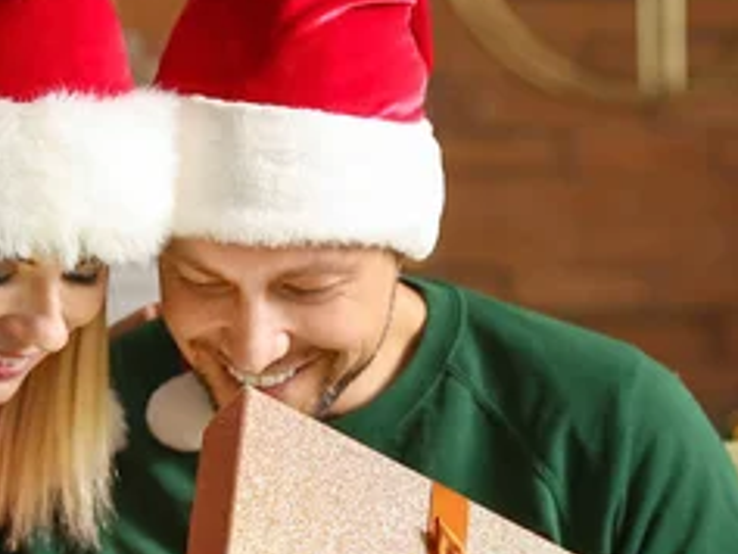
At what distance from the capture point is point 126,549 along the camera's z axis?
6.61 feet

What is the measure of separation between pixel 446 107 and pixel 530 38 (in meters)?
0.24

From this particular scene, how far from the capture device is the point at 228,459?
1.57 m

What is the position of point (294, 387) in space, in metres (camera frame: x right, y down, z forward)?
(-0.06, 0.09, 1.94)

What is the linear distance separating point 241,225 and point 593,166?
137 inches

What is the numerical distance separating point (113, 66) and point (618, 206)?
3.52 metres

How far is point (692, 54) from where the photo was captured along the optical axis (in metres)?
5.32

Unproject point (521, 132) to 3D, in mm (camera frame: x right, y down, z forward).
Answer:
(333, -316, 5256)

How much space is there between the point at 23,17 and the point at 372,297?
1.20 ft

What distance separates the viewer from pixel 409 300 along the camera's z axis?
2.09 m

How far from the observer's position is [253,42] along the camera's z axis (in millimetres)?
1917

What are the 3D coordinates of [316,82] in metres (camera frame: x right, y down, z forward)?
(-0.04, -0.16, 1.93)

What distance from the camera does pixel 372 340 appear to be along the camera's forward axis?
1.94 meters

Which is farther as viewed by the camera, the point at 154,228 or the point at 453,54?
the point at 453,54

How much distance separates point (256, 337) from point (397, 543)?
0.30 metres

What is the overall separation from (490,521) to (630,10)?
12.2ft

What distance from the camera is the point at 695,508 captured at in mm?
1968

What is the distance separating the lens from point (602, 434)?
6.54 ft

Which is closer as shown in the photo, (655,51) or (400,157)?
(400,157)

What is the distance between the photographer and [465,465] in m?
2.00

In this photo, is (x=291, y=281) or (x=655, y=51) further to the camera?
(x=655, y=51)
